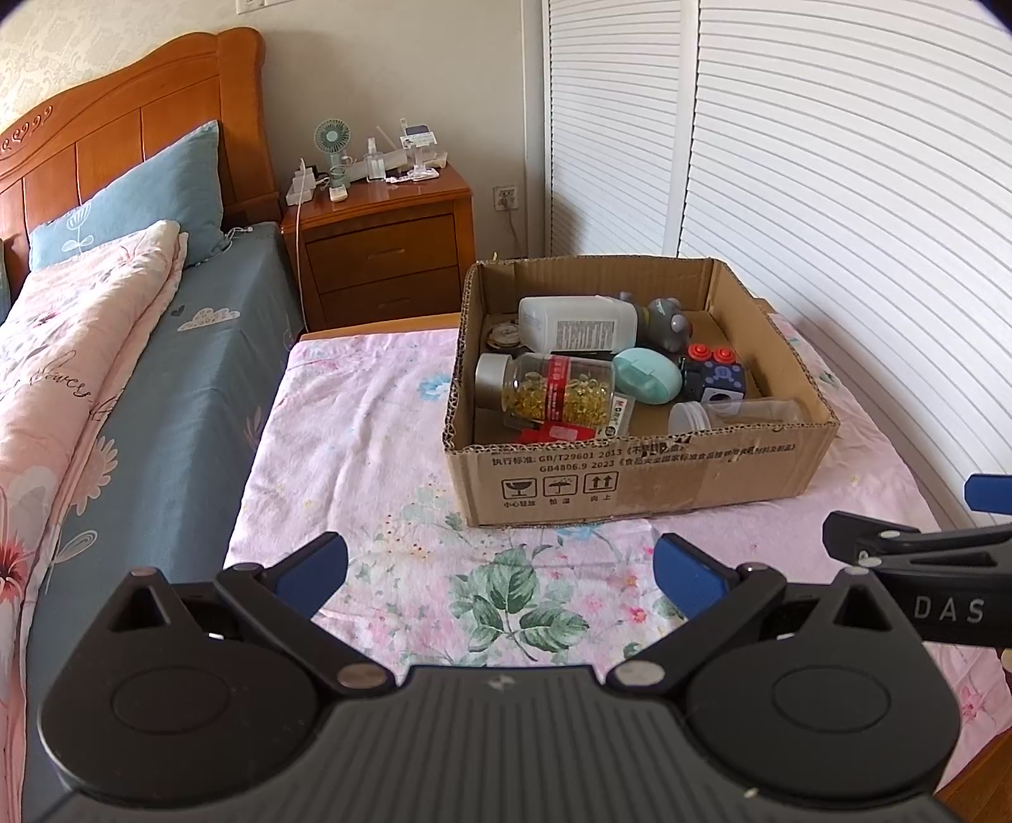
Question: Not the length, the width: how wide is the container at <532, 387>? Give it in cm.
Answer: around 4.4 cm

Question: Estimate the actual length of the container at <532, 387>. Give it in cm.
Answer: around 9.2 cm

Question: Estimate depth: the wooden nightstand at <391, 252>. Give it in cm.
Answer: around 111.1 cm

